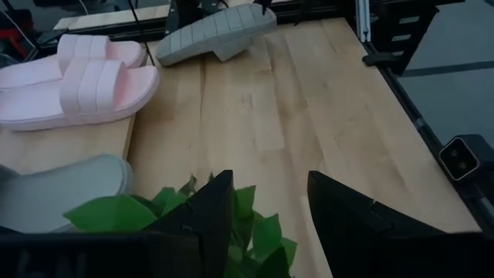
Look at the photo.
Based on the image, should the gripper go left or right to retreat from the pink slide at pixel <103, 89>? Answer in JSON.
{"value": "right"}

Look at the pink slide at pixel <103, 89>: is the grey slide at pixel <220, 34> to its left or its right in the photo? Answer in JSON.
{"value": "right"}

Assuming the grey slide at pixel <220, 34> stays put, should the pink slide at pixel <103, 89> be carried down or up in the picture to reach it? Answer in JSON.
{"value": "up"}

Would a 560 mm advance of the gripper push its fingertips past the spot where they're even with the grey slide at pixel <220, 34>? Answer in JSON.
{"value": true}

